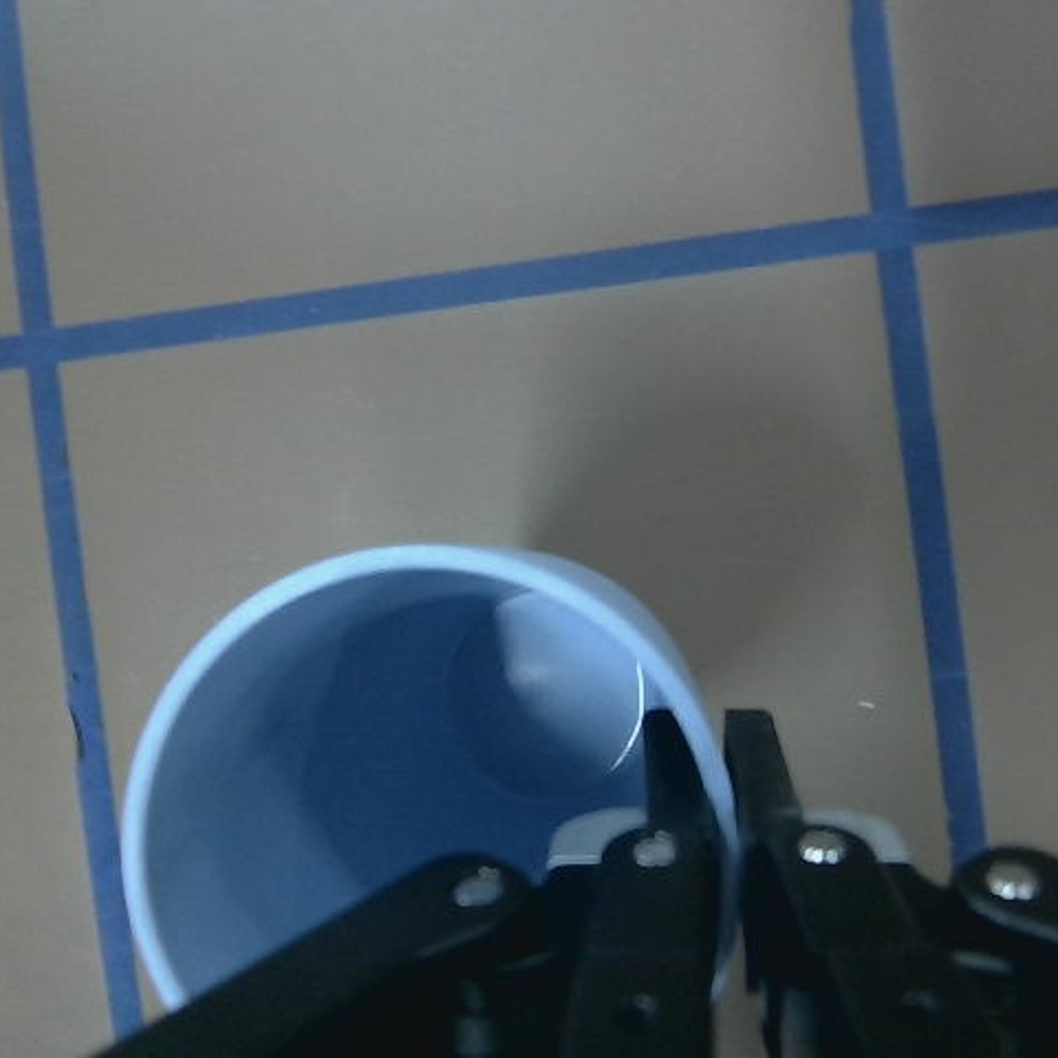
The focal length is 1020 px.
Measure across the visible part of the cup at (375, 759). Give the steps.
Actual size ≈ 8.4 cm
Edges: (127, 805), (699, 701)
Apparent size = √((699 − 127)² + (805 − 701)²) = 581 px
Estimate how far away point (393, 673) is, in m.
0.21
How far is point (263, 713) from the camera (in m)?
0.17
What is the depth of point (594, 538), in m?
0.27
